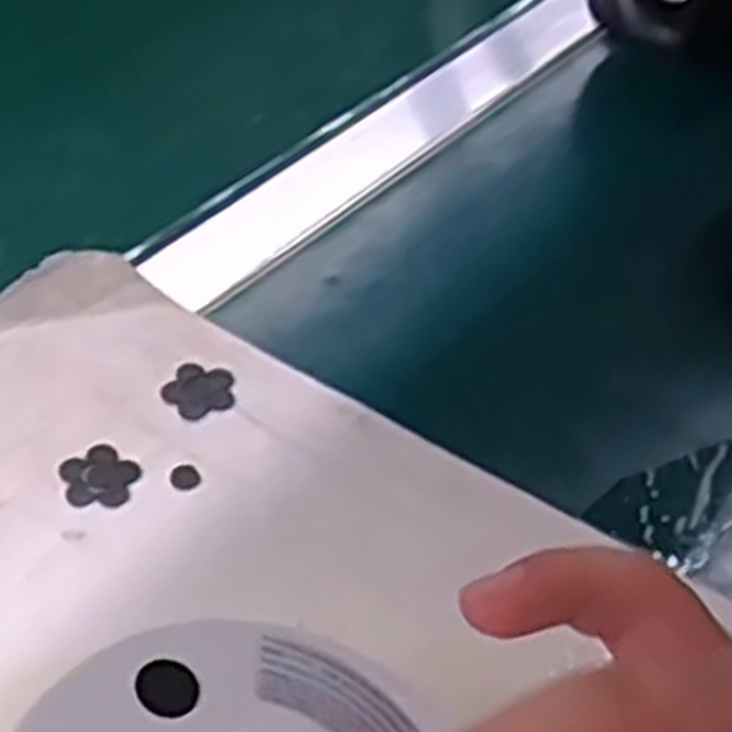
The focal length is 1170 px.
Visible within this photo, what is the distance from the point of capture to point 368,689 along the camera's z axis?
209 millimetres

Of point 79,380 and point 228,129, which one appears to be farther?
point 228,129

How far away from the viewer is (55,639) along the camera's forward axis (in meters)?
0.37

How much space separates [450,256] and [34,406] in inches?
7.30

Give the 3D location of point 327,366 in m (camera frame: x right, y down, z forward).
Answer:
(-0.014, 0.001, 0.467)

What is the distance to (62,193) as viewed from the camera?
1.851 feet

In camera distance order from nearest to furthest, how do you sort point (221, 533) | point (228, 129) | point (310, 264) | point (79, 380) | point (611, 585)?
point (611, 585) < point (221, 533) < point (79, 380) < point (310, 264) < point (228, 129)

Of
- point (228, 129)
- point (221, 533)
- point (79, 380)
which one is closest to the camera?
point (221, 533)

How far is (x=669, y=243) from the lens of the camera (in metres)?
0.52

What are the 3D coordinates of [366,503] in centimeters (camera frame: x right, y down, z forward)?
(0.0, 4.8, 40.9)

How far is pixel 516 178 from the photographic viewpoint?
0.56m

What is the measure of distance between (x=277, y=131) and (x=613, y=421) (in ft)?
0.78

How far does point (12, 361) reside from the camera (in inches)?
17.74

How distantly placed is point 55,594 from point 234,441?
0.09 meters

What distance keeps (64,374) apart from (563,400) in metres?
0.19

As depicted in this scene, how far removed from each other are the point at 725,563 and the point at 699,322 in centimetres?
13.2

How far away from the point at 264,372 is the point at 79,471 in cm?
7.9

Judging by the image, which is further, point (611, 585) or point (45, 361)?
point (45, 361)

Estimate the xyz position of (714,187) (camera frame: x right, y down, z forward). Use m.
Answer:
(0.155, -0.078, 0.530)

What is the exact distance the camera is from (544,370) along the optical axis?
473 mm

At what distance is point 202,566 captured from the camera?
0.39m

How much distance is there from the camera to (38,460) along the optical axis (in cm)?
42.1

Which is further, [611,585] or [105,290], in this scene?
[105,290]
